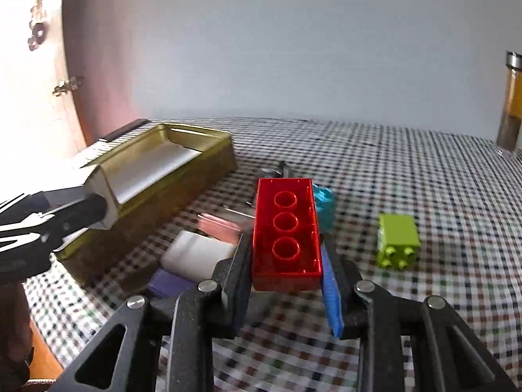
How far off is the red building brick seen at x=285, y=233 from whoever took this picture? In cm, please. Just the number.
11.2
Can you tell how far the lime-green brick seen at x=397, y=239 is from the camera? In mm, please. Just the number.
173
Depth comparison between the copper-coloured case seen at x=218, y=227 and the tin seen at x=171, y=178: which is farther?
tin
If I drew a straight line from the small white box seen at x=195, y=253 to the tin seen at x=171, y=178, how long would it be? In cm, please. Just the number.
12.6
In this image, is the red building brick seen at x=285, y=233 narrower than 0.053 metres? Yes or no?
yes
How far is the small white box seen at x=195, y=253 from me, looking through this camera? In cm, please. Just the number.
15.5
